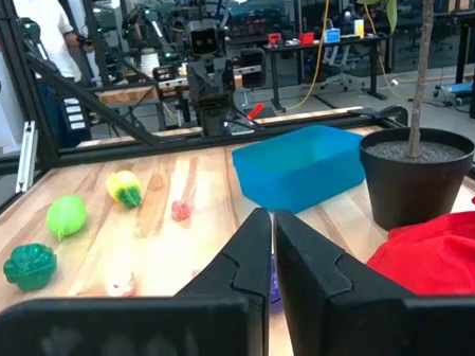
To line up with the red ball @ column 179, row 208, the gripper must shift left.
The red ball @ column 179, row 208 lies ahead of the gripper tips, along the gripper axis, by 0.32 meters.
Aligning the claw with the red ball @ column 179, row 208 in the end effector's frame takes 0.10 meters left and 0.17 meters down.
